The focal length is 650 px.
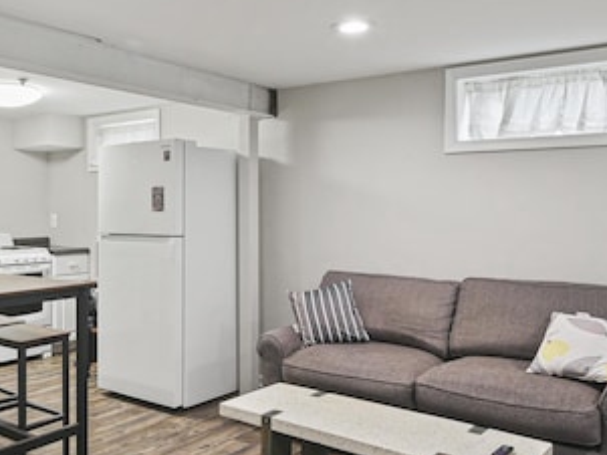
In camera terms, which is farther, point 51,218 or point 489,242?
point 51,218

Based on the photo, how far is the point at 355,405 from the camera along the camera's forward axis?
300 centimetres

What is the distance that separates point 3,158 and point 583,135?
16.2 feet

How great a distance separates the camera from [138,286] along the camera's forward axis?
14.4 feet

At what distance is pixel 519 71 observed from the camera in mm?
3981

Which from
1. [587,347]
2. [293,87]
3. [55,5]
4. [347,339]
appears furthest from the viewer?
[293,87]

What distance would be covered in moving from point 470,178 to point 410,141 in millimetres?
464

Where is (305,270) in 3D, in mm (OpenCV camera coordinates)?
(-2, 319, 4806)

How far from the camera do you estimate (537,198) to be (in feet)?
13.0

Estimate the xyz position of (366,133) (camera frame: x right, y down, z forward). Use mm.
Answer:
(404, -634, 4531)

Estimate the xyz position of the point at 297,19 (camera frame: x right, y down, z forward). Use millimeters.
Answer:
(-40, -974, 3091)

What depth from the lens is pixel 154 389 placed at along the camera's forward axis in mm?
4299

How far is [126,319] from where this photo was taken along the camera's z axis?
14.6 feet

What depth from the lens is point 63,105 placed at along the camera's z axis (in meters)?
5.47

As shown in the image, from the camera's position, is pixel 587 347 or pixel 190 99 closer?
pixel 587 347

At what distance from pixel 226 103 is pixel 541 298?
89.8 inches

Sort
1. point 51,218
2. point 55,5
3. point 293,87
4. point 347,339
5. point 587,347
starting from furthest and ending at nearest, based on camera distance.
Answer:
point 51,218
point 293,87
point 347,339
point 587,347
point 55,5

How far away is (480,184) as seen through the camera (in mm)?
4123

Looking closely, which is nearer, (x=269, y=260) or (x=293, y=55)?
(x=293, y=55)

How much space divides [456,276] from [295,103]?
170 centimetres

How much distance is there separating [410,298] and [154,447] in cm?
177

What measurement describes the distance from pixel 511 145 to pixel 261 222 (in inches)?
73.8

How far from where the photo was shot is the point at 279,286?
492cm
